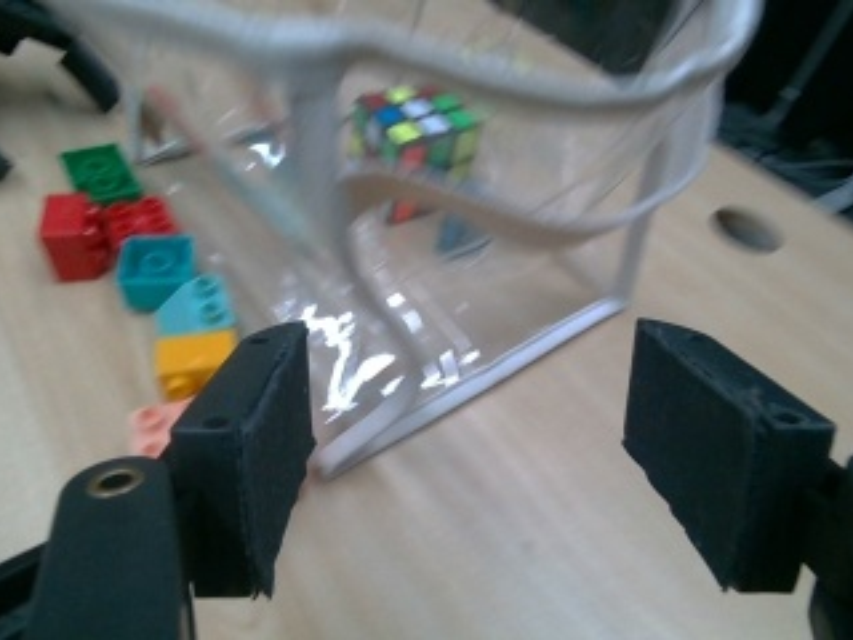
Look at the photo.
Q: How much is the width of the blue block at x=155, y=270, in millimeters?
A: I'd estimate 36 millimeters.
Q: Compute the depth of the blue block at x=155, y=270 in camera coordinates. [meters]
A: Approximately 0.276 meters.
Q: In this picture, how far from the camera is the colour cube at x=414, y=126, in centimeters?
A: Somewhere near 32.5 centimeters.
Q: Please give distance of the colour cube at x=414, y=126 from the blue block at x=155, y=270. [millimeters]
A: roughly 157 millimeters
